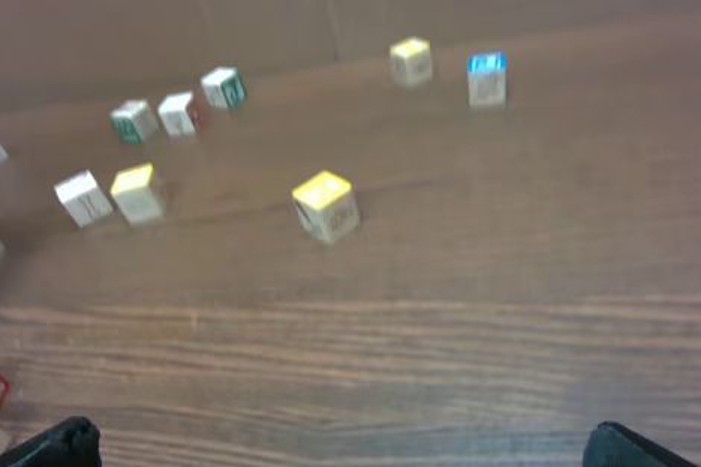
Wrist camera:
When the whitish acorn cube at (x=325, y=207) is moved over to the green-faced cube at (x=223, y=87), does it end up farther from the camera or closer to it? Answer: farther
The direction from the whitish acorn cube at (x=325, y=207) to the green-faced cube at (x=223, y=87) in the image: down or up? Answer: up
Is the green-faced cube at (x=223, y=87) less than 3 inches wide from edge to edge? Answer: Yes.
